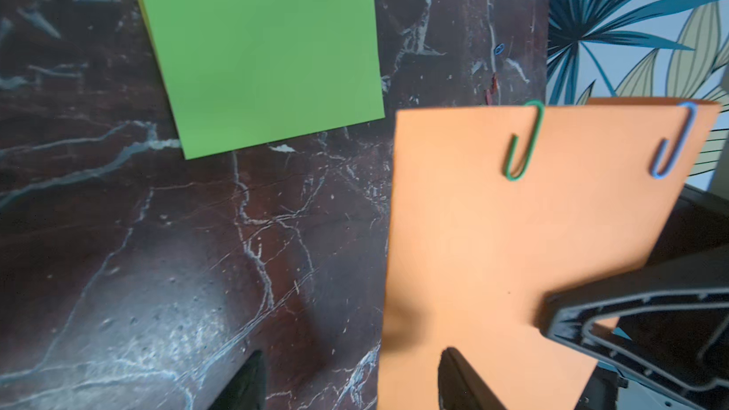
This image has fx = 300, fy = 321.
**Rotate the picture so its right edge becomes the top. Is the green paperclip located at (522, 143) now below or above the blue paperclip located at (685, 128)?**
Below.

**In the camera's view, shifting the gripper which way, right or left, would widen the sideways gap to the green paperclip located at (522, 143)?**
Left.

